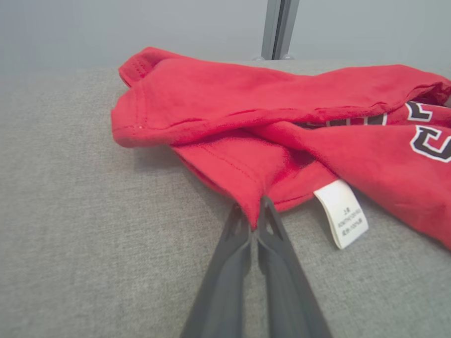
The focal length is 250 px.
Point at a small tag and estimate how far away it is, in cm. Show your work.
Location: (345, 215)
Edges: (327, 184), (355, 239)
Size in pixels = √((355 - 327)² + (239 - 184)²) = 62 px
Real size ≈ 3.1 cm
Distance from the camera = focal length · real size / size in pixels = 250 · 3.1 / 62 = 12.5 cm
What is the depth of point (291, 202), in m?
0.120
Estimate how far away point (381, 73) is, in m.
0.208
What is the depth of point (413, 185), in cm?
12.5
